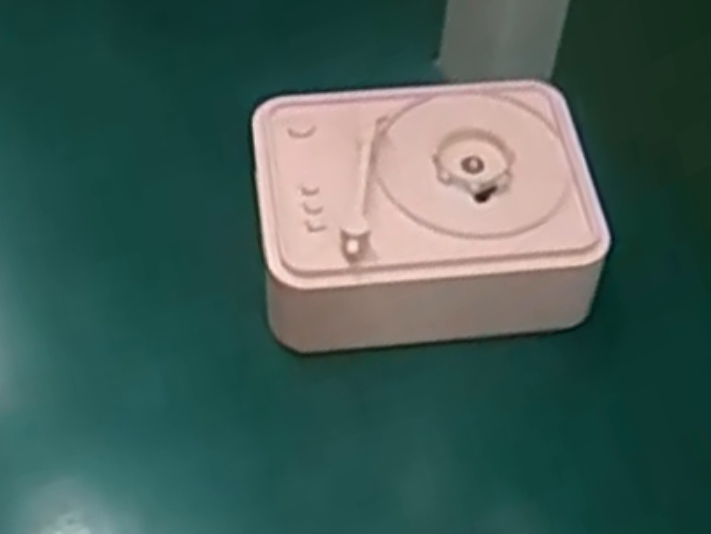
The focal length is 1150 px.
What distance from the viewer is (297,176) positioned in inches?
17.36

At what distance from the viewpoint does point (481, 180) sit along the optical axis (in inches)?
17.25

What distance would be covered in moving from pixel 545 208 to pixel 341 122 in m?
0.086

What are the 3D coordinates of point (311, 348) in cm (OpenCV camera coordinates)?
(-1.6, 3.1, 43.2)

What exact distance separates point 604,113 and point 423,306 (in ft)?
1.080

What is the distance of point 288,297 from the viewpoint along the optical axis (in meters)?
0.414

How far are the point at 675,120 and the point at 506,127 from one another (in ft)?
0.959

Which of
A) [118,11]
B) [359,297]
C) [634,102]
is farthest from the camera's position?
[118,11]

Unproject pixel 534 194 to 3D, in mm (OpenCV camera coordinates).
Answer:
(67, -27, 434)

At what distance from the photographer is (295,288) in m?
0.409

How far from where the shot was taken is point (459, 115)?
1.505 ft

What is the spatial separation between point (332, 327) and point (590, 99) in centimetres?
34.8

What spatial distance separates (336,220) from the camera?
1.379 feet

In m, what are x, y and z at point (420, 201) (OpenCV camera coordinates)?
(0.024, -0.024, 0.431)

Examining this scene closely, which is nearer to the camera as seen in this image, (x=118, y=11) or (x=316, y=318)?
(x=316, y=318)

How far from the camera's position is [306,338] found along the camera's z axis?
1.410 feet

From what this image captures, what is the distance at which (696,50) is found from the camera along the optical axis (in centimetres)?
69.8

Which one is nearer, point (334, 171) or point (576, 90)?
point (334, 171)

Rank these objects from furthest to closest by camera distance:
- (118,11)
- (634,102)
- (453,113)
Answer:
(118,11)
(634,102)
(453,113)

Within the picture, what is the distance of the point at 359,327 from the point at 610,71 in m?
0.348

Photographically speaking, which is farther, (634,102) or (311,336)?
(634,102)

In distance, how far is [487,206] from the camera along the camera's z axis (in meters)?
0.432

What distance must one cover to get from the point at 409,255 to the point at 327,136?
6.4cm
